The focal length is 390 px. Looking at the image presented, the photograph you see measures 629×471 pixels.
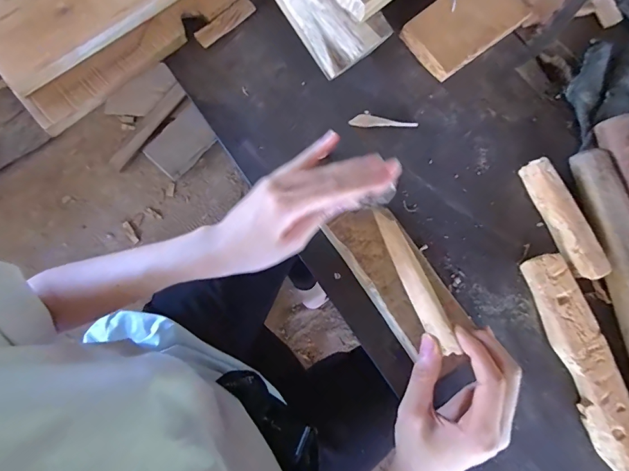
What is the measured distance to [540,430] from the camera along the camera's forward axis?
1.169 ft

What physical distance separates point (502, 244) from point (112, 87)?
40.4cm

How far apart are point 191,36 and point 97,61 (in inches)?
3.78

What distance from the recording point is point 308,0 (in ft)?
1.182

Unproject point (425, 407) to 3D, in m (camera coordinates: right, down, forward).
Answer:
(0.082, 0.129, 0.298)

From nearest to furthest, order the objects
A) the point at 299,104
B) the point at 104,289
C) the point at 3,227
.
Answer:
1. the point at 104,289
2. the point at 299,104
3. the point at 3,227

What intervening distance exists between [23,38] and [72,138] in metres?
0.811

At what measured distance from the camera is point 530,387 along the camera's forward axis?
36.4cm

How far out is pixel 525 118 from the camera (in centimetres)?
40.9

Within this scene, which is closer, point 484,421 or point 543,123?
point 484,421

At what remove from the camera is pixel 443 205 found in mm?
388

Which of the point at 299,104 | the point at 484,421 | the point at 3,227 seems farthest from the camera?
the point at 3,227

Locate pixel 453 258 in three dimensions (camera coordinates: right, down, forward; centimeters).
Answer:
(13.1, 2.2, 38.0)

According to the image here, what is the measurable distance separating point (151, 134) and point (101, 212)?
0.912 feet

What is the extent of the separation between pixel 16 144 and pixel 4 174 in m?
0.096

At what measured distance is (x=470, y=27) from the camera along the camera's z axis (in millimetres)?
400

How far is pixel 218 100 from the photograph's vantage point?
0.390m

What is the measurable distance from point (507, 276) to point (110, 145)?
111.4 cm

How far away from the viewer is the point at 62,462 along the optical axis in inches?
8.36

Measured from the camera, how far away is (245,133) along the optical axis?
38.6 cm

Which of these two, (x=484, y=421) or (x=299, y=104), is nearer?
(x=484, y=421)

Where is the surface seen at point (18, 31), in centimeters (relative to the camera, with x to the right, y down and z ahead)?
(-29.0, -19.9, 36.3)

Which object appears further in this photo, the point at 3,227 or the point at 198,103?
the point at 3,227
